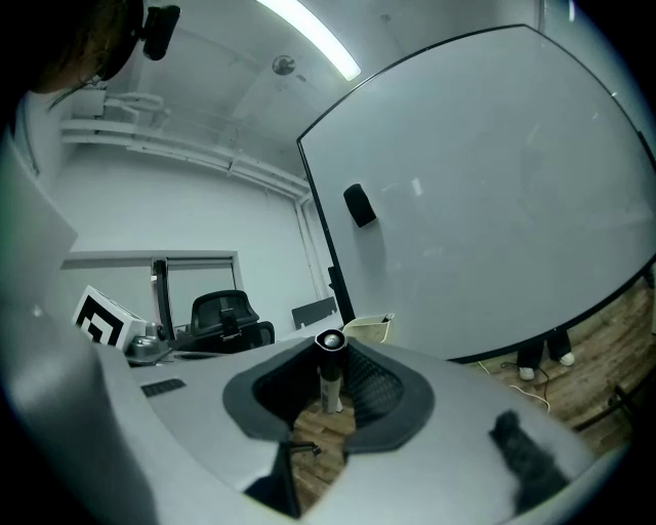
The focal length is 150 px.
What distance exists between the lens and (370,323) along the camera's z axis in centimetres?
37.9

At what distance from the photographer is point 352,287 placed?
1.409ft

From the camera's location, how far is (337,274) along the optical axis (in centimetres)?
45.3

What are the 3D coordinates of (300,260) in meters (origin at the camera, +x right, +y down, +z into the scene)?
(-0.458, -0.018, 2.333)

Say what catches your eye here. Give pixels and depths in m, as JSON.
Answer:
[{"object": "marker", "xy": [330, 385], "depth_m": 0.102}]

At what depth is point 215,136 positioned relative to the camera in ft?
4.900

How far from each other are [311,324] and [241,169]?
219.4 cm

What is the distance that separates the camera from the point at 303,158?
0.538 metres

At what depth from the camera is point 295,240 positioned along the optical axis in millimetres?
2403

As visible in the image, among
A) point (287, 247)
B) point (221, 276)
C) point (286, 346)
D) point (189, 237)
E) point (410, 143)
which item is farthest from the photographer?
point (287, 247)

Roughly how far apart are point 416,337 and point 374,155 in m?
0.480

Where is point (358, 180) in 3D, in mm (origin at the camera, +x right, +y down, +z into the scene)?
(76, -227, 401)

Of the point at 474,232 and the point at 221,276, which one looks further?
the point at 221,276

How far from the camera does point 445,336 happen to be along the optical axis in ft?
0.919

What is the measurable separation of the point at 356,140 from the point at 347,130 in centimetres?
6.3

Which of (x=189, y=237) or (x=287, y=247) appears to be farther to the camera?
(x=287, y=247)

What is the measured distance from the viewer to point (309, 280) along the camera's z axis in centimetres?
232.3

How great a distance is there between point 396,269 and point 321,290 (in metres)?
2.104
